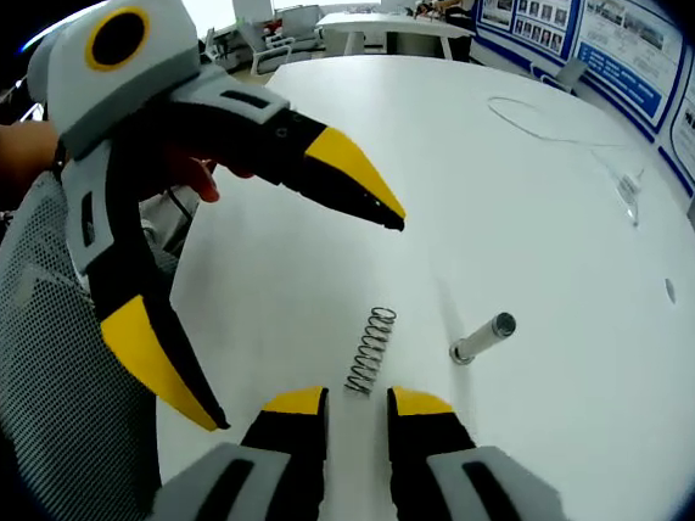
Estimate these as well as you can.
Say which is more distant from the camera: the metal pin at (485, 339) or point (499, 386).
point (499, 386)
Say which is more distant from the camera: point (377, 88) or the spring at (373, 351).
point (377, 88)
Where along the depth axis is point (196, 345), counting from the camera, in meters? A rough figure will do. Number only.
0.16
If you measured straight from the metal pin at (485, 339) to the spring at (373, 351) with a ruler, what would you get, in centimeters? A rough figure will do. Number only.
7
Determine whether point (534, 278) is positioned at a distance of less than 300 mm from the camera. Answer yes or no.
Yes
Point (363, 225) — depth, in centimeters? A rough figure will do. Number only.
20
